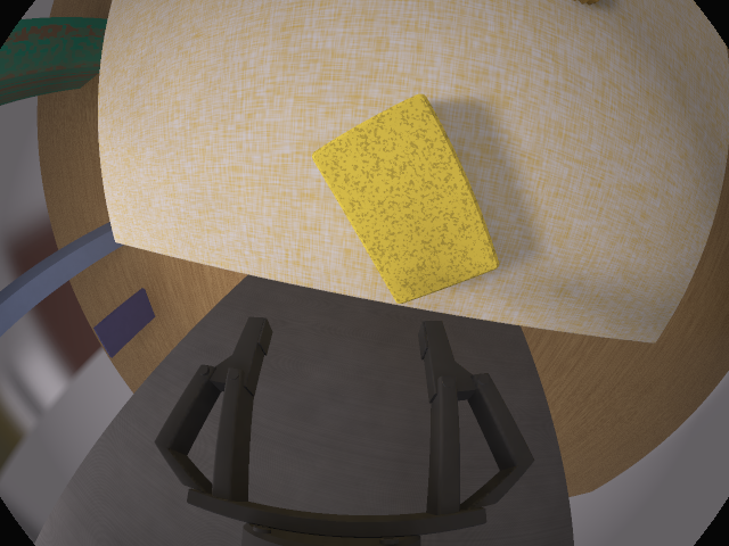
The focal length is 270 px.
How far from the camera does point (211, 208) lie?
0.191 m

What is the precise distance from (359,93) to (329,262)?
117 mm

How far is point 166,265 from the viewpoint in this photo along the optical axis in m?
1.353

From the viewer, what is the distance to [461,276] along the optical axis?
0.147 metres

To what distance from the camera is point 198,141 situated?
0.537 feet

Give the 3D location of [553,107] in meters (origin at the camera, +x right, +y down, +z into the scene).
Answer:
(0.114, -0.100, 0.110)

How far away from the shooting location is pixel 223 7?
0.106 metres

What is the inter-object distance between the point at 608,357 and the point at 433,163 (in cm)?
177.9

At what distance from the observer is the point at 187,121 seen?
0.156m

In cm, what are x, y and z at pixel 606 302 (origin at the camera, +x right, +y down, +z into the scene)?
(20.5, 2.5, 15.8)

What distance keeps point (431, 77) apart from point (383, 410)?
40.0cm

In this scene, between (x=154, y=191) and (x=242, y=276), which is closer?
(x=154, y=191)

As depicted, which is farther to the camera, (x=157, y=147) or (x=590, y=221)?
(x=157, y=147)

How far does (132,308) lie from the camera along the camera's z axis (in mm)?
1426

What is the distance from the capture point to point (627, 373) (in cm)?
107.1

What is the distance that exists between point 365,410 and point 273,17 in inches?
17.88

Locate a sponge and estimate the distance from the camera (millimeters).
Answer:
[409, 200], 132 millimeters
